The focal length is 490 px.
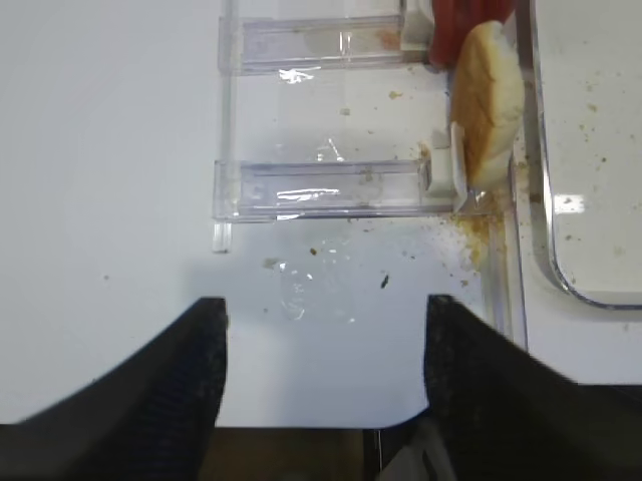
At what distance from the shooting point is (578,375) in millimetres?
285

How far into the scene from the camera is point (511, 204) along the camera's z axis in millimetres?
304

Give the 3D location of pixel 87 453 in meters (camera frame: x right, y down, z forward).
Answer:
(-0.027, 0.027, 0.057)

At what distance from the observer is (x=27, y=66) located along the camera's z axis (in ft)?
1.149

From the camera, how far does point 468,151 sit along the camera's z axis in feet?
0.874

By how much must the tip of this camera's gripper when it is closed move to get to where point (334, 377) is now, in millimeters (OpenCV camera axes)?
(6, 68, 173)

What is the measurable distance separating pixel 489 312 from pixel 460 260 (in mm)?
34

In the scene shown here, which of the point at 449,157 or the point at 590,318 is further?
the point at 590,318

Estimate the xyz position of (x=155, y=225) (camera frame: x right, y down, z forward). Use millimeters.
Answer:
(-108, 6, 320)

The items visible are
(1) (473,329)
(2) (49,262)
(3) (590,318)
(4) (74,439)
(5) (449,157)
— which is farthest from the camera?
(2) (49,262)

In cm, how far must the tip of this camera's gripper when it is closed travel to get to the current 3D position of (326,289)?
18.4

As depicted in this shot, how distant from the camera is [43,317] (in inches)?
12.40

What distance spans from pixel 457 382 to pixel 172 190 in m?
0.265

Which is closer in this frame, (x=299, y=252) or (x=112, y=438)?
(x=112, y=438)

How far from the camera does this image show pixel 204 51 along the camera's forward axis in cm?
34.1

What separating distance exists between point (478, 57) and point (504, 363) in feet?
0.667

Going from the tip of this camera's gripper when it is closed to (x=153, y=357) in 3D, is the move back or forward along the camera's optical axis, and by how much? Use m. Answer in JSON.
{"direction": "back", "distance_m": 0.034}

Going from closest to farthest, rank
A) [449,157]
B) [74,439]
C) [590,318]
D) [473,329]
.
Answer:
[74,439], [473,329], [449,157], [590,318]

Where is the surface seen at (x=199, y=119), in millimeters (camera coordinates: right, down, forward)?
(-83, -66, 332)

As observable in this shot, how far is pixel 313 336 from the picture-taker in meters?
0.300

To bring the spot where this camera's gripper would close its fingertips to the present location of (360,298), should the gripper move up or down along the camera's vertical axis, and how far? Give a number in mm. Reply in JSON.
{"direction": "down", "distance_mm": 22}

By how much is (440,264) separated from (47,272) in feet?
0.823

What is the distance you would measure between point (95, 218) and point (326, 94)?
0.566ft

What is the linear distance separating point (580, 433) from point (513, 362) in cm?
2.3

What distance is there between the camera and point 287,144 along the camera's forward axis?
32.3 centimetres

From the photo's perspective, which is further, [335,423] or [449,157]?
[335,423]

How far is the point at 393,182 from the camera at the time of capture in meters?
0.312
